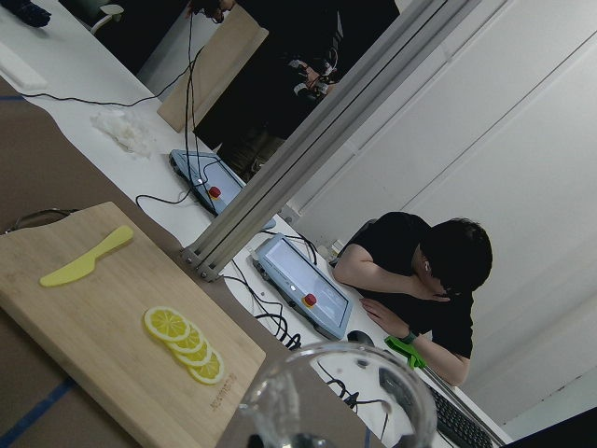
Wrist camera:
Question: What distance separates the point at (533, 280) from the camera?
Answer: Roughly 2.51 meters

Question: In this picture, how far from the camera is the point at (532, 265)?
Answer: Roughly 2.49 meters

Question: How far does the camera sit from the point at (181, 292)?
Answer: Roughly 0.61 meters

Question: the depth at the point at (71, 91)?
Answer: Roughly 1.03 meters

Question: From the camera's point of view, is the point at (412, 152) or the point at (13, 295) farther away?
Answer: The point at (412, 152)

